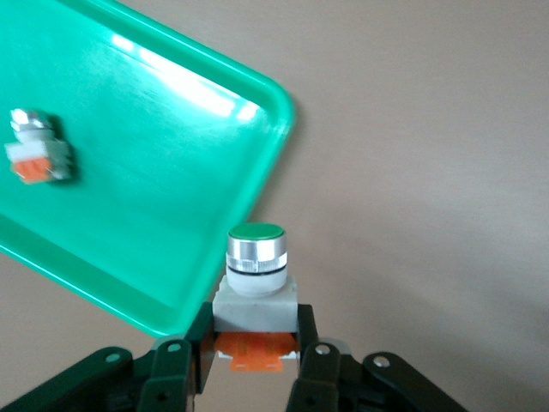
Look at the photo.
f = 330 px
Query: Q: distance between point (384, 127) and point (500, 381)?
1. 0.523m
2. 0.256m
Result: 2
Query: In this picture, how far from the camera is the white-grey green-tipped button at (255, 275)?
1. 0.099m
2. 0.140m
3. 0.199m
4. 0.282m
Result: 2
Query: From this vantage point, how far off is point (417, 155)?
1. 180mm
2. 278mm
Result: 2
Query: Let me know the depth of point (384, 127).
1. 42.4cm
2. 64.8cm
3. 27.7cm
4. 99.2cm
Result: 3
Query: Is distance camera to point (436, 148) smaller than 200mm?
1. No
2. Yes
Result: 1
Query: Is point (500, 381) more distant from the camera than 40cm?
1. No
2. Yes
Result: 1
